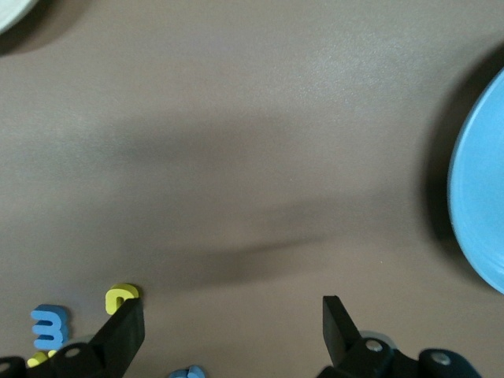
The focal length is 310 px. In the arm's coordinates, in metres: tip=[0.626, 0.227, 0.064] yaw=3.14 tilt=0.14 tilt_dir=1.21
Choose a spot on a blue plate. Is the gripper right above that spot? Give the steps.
Blue plate: pixel (476, 169)
Going straight down, the gripper lands at: (242, 248)
Error right in the image ≈ 0.160 m
Error up in the image ≈ 0.060 m
Image right, in the arm's axes = (cos(yaw), sin(yaw)) = (cos(3.14), sin(3.14)) = (-1.000, 0.002)
Image up, in the arm's axes = (-sin(yaw), cos(yaw)) = (-0.002, -1.000)
Move = error right × image right + error up × image up = 0.160 × (-1.000, 0.002) + 0.060 × (-0.002, -1.000) = (-0.160, -0.060) m
Goal = tip + move = (0.626, 0.227) + (-0.160, -0.060) = (0.466, 0.167) m
Length of the move = √((-0.160)² + (-0.060)²) = 0.171 m
Lined up (within 0.02 m)? 0.171 ≥ 0.02, so no
